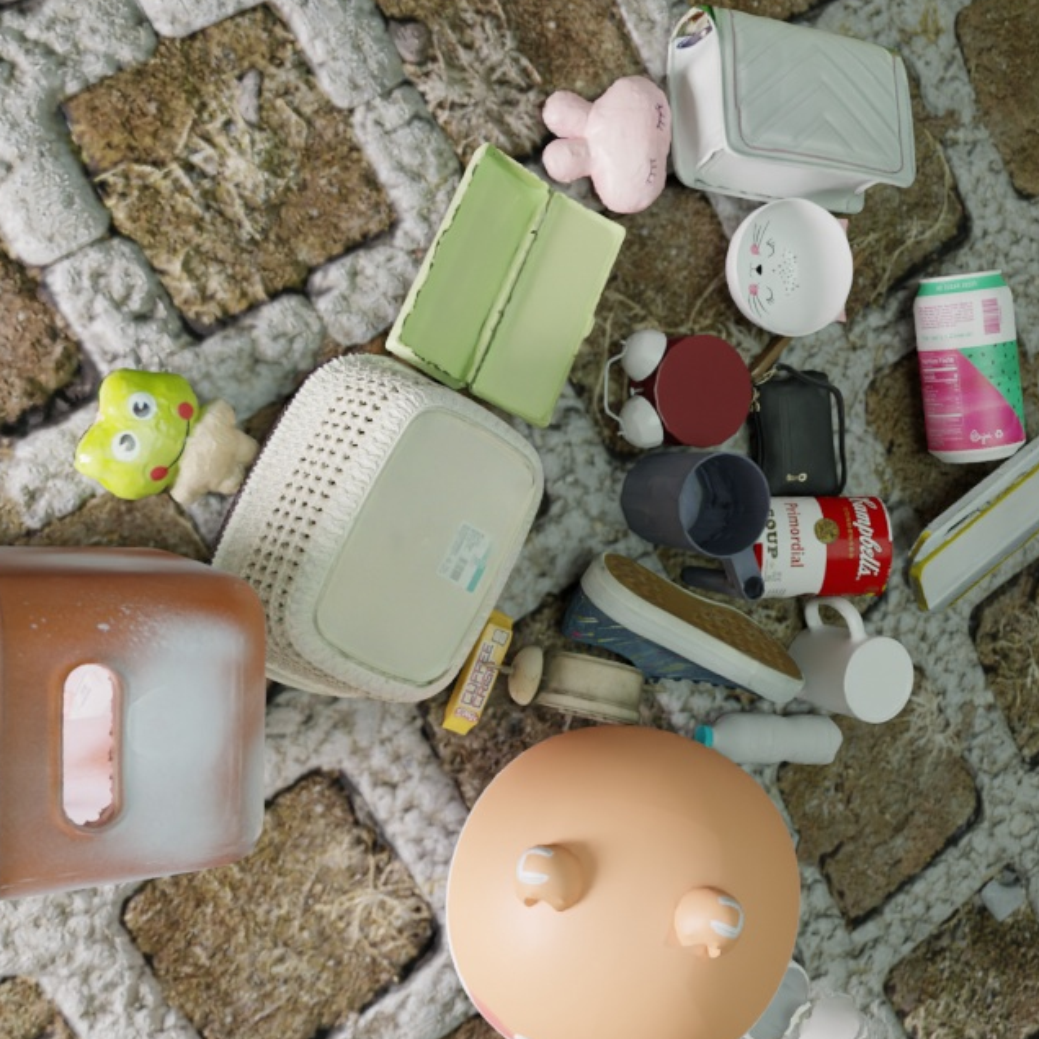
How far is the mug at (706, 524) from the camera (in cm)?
121.4
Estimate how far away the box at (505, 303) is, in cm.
113.6
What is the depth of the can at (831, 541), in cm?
126.2
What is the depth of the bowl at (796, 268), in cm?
126.6
